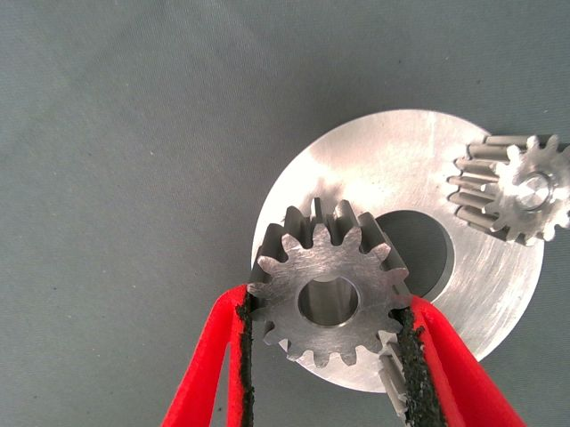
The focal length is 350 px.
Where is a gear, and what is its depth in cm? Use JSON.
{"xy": [309, 271], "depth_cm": 8.3}
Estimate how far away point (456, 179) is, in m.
0.135
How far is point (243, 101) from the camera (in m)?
0.140
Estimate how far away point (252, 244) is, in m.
0.156
